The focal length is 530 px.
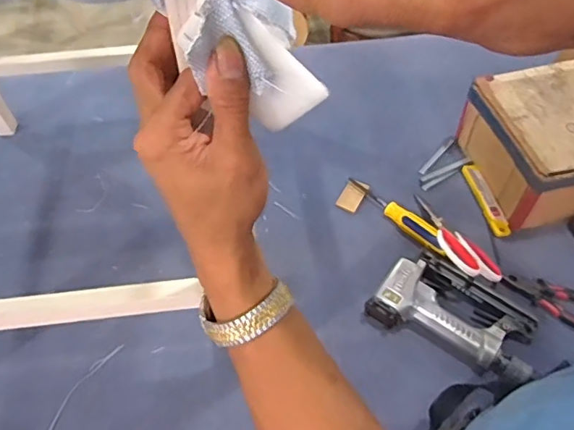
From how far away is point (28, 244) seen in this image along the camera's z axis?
0.808 m

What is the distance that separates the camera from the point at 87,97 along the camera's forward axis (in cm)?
98.7

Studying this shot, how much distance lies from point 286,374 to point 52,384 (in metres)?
0.474

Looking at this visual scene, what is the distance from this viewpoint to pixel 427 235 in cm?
79.6

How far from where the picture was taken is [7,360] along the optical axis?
68.9 cm

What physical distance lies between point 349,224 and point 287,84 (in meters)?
0.551

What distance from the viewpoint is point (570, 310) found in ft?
2.466

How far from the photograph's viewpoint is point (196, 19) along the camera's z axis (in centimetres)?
27.4

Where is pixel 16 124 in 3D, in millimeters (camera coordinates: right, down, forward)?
(-504, -168, 958)

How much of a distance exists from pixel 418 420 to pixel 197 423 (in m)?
0.282

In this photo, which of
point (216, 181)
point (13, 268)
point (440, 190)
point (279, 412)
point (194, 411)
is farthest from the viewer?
point (440, 190)

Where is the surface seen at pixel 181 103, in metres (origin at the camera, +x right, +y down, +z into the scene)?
(-0.060, -0.063, 0.293)

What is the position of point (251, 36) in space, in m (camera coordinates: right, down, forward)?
(-0.020, -0.098, 0.286)

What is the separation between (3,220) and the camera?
2.752 ft

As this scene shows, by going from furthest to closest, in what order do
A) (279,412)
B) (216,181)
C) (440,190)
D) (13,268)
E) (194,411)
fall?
(440,190)
(13,268)
(194,411)
(279,412)
(216,181)

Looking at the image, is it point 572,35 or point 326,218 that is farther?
point 326,218

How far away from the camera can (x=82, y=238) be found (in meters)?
0.818

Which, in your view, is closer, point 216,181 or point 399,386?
point 216,181

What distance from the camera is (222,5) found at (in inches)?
10.89

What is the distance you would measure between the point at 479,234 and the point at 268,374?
0.583m

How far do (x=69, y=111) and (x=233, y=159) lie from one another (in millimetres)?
794

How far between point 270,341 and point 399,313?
1.370 ft

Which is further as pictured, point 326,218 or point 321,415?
point 326,218
